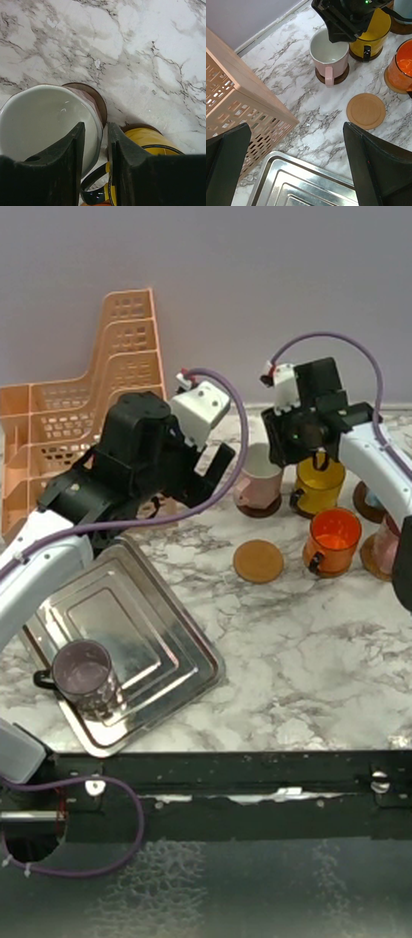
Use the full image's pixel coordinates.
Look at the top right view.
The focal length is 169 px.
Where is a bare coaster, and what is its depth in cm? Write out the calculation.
Pixel: (365, 111)
Edges: (349, 101), (383, 120)
Apparent span = √((383 - 349)² + (120 - 101)²) = 39 px
Real span ≈ 9.0 cm
Depth = focal length × real span / apparent span = 169 × 9.0 / 39 = 39.0 cm
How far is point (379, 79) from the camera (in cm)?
42.2
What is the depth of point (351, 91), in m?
0.431
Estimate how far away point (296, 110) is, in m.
0.450
